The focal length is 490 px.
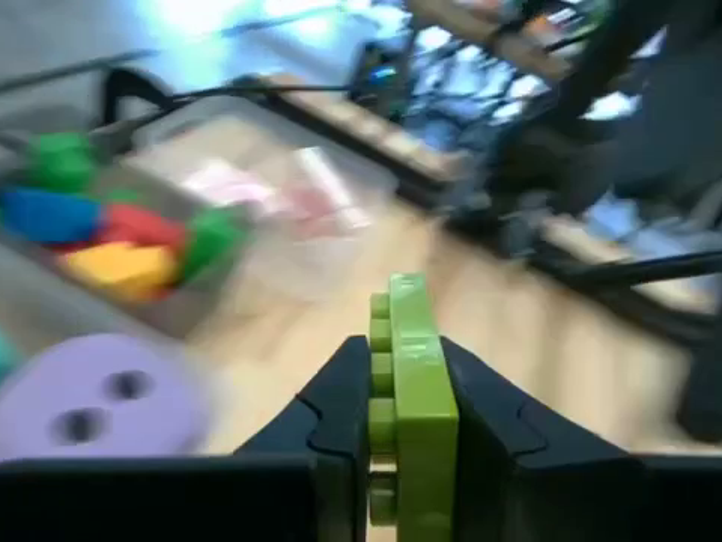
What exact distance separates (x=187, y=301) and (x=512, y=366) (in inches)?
12.06

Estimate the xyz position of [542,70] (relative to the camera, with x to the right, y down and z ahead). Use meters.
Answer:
(0.592, -0.656, 1.595)

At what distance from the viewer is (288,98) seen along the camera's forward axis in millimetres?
672

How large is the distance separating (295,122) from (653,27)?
419 millimetres

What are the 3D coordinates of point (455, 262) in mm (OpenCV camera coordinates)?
(107, -9, 558)

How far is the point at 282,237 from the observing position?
0.486m

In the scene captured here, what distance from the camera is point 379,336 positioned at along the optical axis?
0.104 m

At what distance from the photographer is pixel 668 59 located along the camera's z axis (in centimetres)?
9.4

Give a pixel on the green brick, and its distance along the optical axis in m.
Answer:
(408, 395), 0.080 m

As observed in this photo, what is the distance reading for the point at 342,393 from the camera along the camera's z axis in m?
0.076

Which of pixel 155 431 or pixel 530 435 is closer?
pixel 530 435

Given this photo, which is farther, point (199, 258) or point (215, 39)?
point (215, 39)

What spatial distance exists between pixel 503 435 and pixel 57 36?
9.984 feet

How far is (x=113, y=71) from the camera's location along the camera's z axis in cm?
53.2

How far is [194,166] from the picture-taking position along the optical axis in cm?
49.3

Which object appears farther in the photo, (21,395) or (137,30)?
(137,30)

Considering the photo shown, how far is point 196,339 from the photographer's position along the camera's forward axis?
0.365m

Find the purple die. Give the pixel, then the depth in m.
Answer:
(83, 410), 0.215 m

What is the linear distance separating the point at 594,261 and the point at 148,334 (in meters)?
0.547
